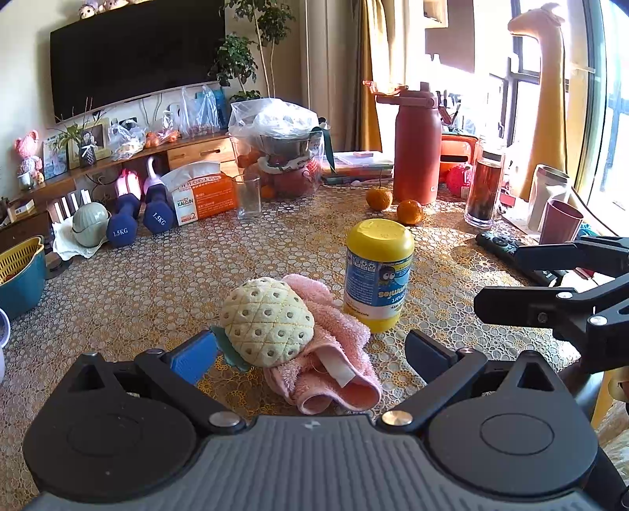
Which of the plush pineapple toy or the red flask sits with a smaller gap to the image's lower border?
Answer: The plush pineapple toy.
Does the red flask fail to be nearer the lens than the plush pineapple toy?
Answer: Yes.
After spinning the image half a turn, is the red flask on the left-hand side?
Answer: Yes.
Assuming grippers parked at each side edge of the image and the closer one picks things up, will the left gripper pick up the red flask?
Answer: No.
